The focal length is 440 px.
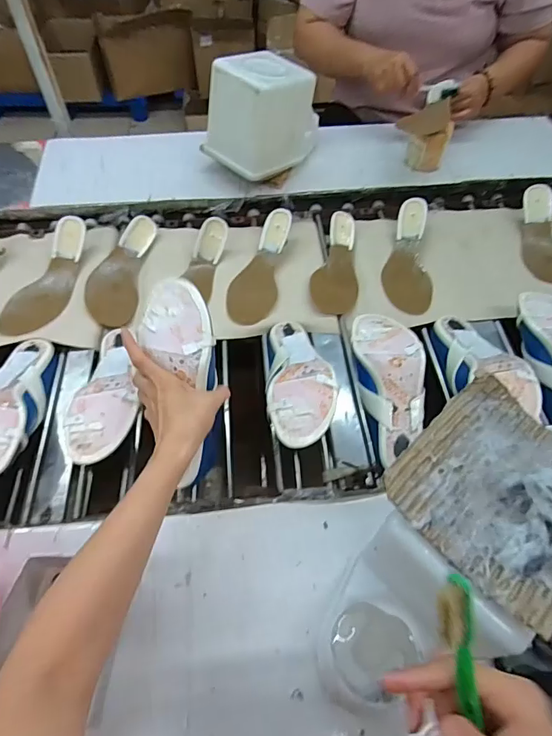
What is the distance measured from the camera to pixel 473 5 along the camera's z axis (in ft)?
3.142

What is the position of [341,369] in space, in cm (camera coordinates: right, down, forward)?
(10.3, 0.2, 70.3)

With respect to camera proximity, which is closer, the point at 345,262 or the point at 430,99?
the point at 345,262

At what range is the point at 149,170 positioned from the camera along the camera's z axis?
3.161 feet

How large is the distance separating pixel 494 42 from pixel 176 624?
1359 mm

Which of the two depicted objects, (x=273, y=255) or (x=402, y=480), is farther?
(x=273, y=255)

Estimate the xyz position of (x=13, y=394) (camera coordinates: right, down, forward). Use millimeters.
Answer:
(-354, 36, 600)

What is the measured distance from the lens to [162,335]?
0.513 meters

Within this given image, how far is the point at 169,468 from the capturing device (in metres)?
0.433

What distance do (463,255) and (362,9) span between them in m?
0.647

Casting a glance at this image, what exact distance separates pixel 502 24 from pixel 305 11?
0.455 meters

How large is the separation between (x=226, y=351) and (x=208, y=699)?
0.458m

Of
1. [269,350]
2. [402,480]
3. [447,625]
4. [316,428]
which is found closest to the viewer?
[447,625]

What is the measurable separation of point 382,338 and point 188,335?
0.289 m

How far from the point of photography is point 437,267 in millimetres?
879

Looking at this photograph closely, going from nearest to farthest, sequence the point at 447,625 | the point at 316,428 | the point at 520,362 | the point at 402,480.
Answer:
the point at 447,625, the point at 402,480, the point at 316,428, the point at 520,362

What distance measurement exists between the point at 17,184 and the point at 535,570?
3.563ft

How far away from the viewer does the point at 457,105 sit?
0.947m

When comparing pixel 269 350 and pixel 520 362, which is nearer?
pixel 520 362

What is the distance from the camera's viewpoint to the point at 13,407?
0.576 m

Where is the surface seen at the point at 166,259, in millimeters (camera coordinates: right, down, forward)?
(-205, -202, 833)

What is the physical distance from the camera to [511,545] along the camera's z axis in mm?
347

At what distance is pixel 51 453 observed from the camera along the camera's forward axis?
2.065 ft
